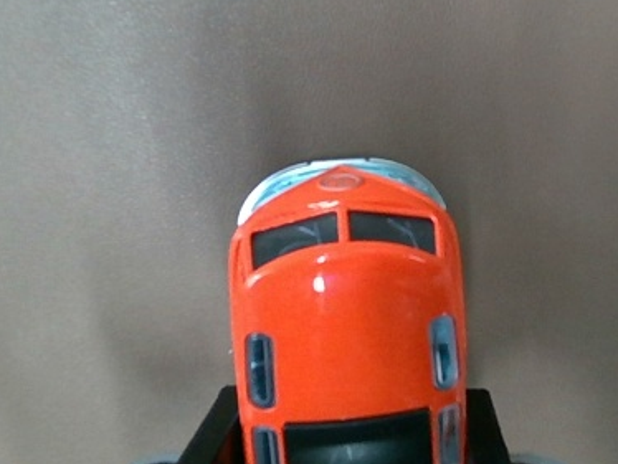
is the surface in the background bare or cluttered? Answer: bare
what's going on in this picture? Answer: a shiny toy vehicle in orange-red with a pale front edge is at the gripper, over a plain grey-brown surface.
What is the distance between the camera and point (341, 116) in cm? A rough figure will do. Just the number. Answer: 16
Find the distance between the small orange-red bus at (349, 319) and the camera. (in cm) A rough figure will do. Just the number. Answer: 12
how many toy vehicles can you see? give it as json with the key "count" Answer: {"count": 1}
